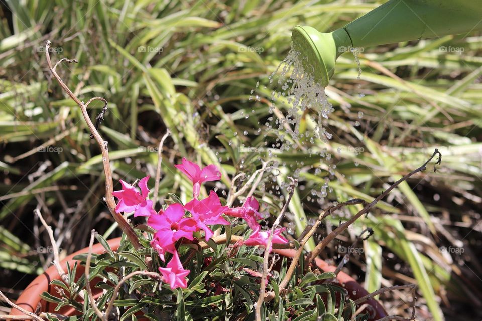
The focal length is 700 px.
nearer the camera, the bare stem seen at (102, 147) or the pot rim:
the bare stem
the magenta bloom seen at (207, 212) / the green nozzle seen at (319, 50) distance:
8 inches
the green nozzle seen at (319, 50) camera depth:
29 inches
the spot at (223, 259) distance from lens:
29 inches
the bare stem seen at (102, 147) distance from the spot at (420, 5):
14 inches
